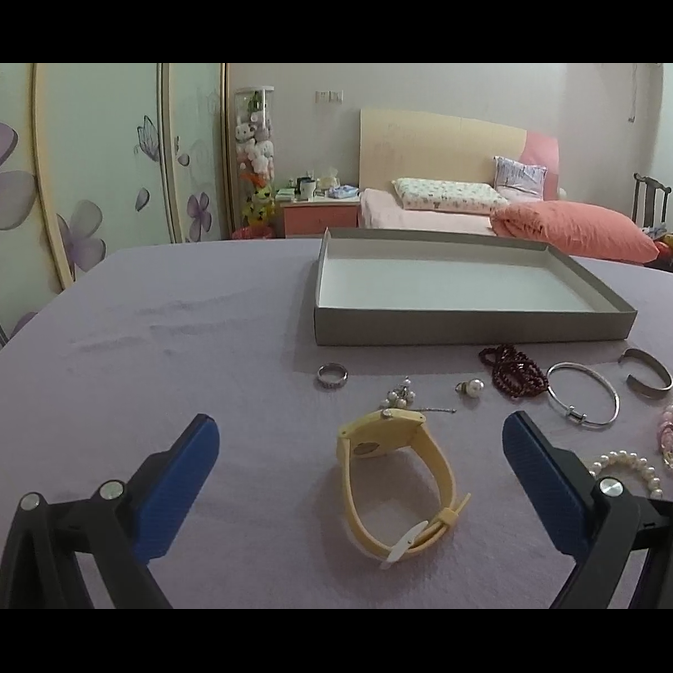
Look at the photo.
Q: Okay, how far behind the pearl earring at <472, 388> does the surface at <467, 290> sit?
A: 13.3 cm
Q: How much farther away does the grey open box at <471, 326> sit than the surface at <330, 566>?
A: 12.6 cm
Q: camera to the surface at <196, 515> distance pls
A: 15.2 cm
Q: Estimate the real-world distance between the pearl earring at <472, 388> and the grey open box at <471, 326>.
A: 6.0 cm
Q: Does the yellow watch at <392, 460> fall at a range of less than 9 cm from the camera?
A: no
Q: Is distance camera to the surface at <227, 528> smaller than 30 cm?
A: yes
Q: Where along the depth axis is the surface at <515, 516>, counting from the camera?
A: 14.5 cm
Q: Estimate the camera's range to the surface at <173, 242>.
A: 142.1 cm
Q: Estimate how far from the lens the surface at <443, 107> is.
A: 180.3 cm
